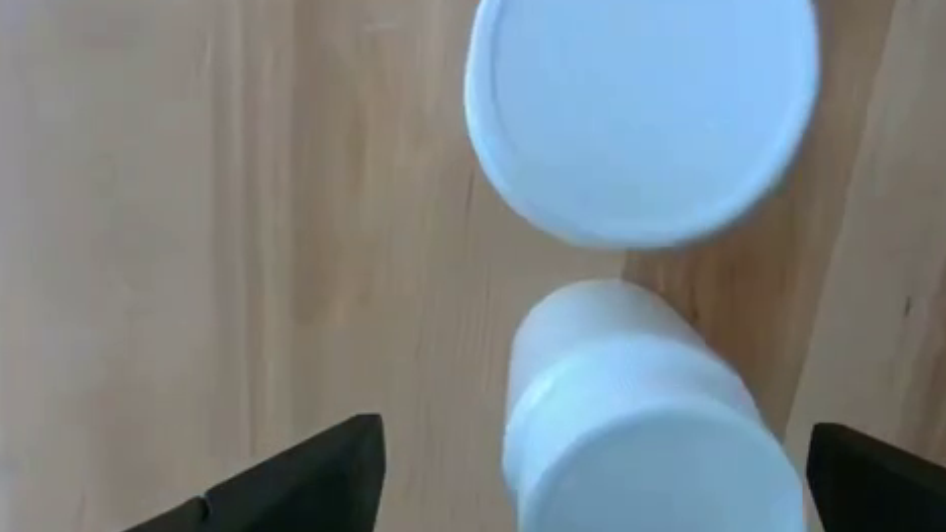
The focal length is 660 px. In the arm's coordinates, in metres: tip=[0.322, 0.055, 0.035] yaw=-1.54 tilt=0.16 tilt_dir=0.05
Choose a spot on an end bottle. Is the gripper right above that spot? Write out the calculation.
End bottle: pixel (655, 518)
Spot straight below the gripper: (609, 455)
Offset right in the image ≈ 0.003 m
Offset up in the image ≈ 0.005 m (as if seen from straight overhead; perspective puts the point's pixel below the landing spot)
Image right, in the arm's axes = (cos(yaw), sin(yaw)) = (cos(-1.54), sin(-1.54)) = (0.031, -1.000)
Image up, in the arm's axes = (-sin(yaw), cos(yaw)) = (1.000, 0.031)
Move = offset right × image right + offset up × image up = 0.003 × (0.031, -1.000) + 0.005 × (1.000, 0.031) = (0.005, -0.003) m
Target = tip + move = (0.322, 0.055) + (0.005, -0.003) = (0.327, 0.052) m
Distance to move = √(0.005² + (-0.003)²) = 0.006 m
Lined up (within 0.02 m)? 0.006 < 0.02, so yes
